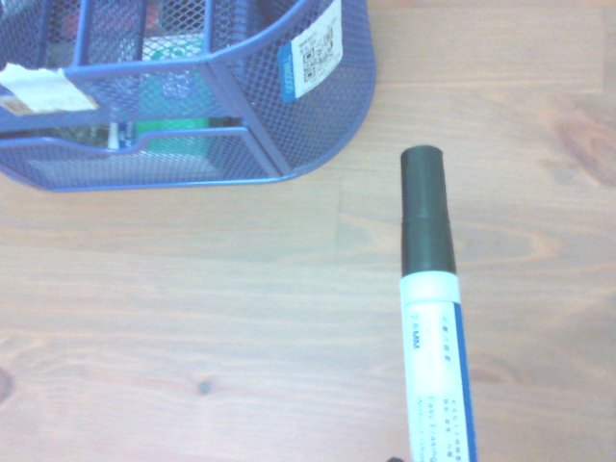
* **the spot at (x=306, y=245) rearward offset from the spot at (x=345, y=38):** 0.057 m.
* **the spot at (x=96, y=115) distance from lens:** 0.214 m.
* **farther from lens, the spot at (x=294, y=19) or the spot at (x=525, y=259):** The spot at (x=525, y=259).
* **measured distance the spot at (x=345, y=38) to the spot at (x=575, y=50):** 0.124 m.
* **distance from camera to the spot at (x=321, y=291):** 0.271 m.
